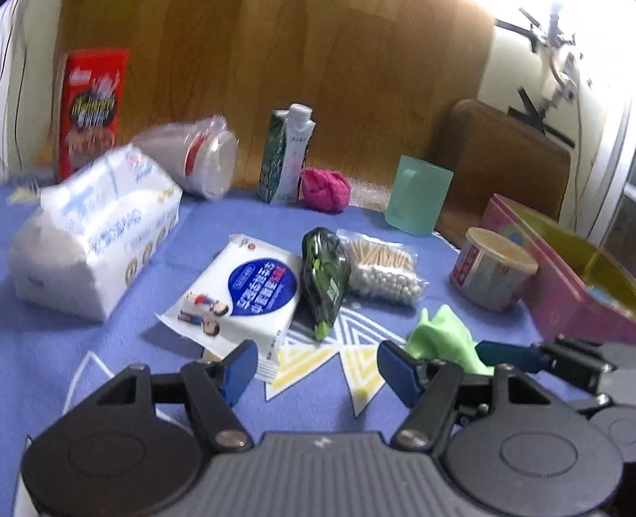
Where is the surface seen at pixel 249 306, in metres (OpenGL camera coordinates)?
(-0.042, -0.029, -0.181)

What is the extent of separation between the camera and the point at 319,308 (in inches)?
7.35

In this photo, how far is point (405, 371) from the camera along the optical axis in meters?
0.104

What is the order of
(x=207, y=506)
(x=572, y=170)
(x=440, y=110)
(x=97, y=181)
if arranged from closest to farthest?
(x=207, y=506)
(x=97, y=181)
(x=440, y=110)
(x=572, y=170)

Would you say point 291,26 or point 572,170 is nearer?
point 291,26

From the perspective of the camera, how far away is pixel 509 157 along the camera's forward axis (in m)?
0.460

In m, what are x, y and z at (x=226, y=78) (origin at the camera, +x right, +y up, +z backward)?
(-0.140, 0.278, -0.393)

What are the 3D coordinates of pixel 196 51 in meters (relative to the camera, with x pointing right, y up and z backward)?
(-0.188, 0.322, -0.360)

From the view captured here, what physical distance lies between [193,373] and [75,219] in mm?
133

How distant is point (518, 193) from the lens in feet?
1.618

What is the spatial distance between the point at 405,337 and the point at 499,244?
161 mm

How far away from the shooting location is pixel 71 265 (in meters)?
0.127

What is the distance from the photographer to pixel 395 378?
0.364 feet

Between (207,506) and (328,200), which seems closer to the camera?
(207,506)

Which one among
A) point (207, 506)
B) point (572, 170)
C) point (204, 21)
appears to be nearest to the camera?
point (207, 506)

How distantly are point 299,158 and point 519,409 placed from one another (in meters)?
0.370

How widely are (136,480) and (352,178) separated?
50.1 centimetres

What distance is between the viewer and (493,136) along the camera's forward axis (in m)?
0.443

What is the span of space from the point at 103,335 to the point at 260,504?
154mm

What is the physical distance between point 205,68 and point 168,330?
16.15 inches

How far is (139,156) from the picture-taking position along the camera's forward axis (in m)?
0.210

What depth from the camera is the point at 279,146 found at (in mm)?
362
